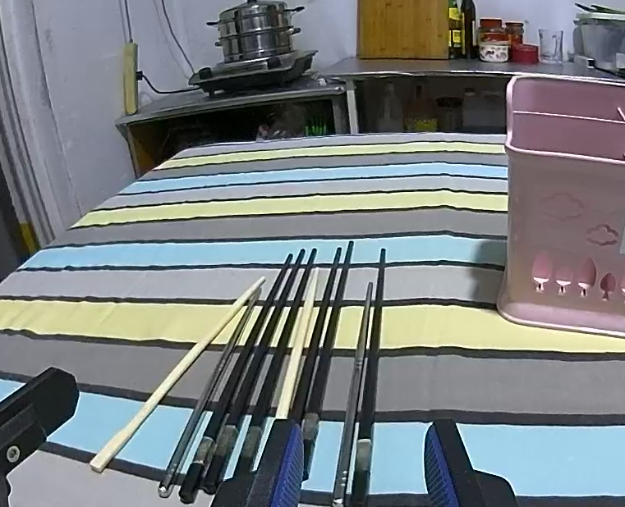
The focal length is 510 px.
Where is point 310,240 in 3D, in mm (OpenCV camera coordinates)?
(-2, -11, 443)

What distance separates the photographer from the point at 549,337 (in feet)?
0.911

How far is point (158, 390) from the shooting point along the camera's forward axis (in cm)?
28.7

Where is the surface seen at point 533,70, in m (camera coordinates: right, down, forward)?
(0.610, -0.536, 1.278)

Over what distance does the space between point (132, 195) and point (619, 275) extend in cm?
58.6

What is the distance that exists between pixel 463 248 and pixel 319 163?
30.8cm

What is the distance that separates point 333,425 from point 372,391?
0.031 metres

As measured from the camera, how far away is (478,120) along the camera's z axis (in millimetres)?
1628

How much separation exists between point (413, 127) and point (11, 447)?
1.679 meters

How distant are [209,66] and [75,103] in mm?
657

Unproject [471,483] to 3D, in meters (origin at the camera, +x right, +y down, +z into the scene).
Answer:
(0.030, 0.044, 0.086)

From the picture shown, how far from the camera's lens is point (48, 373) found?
14.9 centimetres

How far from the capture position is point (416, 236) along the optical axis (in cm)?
41.9

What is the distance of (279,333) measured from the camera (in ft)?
1.069

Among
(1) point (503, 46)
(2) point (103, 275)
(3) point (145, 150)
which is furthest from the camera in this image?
(3) point (145, 150)

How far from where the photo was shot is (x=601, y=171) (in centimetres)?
23.4

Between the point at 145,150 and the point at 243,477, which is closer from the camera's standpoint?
the point at 243,477

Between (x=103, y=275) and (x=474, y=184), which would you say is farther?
(x=474, y=184)

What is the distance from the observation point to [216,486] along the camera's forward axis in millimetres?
217

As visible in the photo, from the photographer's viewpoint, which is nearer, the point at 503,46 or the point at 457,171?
the point at 457,171

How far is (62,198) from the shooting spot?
139.6cm

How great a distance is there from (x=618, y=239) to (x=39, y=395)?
0.286m

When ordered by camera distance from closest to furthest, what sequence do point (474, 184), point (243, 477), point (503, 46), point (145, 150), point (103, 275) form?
point (243, 477)
point (103, 275)
point (474, 184)
point (503, 46)
point (145, 150)
